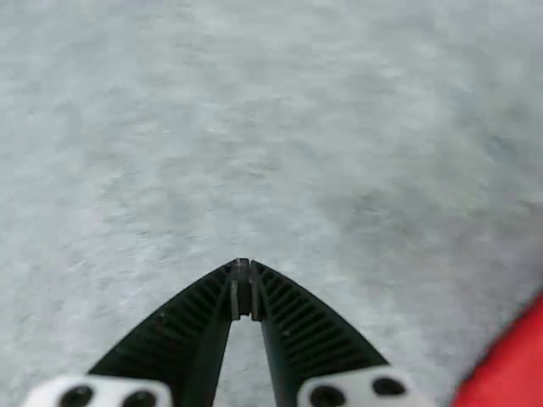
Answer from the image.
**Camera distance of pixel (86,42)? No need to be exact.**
19 centimeters

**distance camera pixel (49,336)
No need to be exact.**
23 centimeters

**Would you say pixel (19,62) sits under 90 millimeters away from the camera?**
no

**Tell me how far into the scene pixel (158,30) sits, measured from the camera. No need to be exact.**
19 centimeters

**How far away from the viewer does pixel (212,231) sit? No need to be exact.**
21 centimeters

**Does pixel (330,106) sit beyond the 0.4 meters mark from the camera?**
no

